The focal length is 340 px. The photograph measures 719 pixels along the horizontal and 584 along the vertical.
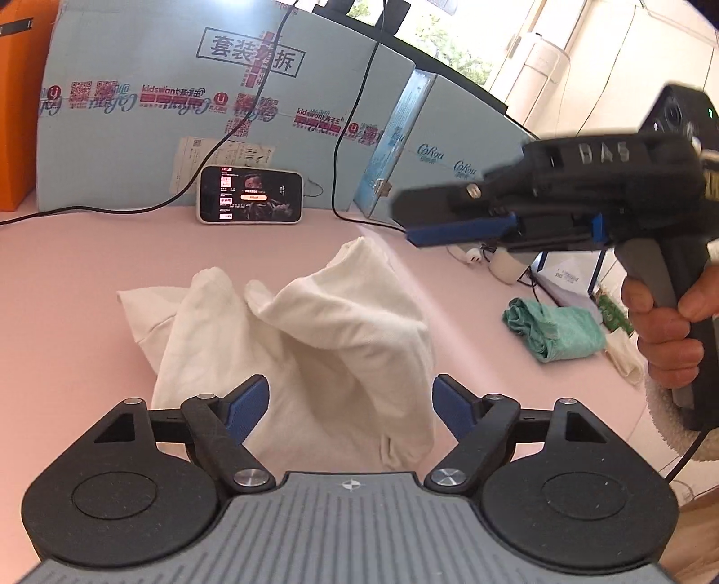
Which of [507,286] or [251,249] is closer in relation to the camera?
[251,249]

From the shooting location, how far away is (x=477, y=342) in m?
0.41

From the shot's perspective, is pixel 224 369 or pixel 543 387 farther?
pixel 543 387

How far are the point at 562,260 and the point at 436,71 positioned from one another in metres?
0.50

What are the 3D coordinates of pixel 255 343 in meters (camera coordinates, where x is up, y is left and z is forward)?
(-0.024, 0.050, 0.178)

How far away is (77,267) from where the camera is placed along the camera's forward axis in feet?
0.79

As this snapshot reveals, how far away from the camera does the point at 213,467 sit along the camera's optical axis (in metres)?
0.07

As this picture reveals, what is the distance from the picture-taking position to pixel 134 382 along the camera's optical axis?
197 millimetres

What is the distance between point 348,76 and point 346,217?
23.3 centimetres

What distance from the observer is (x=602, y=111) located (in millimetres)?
1422

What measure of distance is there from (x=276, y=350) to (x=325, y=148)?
1.190ft

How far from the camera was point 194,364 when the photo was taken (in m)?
0.17

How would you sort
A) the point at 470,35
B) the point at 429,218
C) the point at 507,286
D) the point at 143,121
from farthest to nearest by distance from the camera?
the point at 470,35
the point at 507,286
the point at 143,121
the point at 429,218

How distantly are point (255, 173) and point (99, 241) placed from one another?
0.21 m

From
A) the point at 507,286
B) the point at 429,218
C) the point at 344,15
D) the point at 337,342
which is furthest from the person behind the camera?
the point at 507,286

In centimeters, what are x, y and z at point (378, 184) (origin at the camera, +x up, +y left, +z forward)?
(19.6, -5.0, 54.4)

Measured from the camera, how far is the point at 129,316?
183 millimetres

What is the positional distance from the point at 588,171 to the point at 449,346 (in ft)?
1.06

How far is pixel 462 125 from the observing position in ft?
1.62

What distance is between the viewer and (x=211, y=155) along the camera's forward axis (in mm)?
361

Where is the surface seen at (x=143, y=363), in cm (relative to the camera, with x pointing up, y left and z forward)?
(-4.6, 15.1, 21.2)

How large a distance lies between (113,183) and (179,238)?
11.3cm

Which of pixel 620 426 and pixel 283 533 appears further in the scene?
pixel 620 426
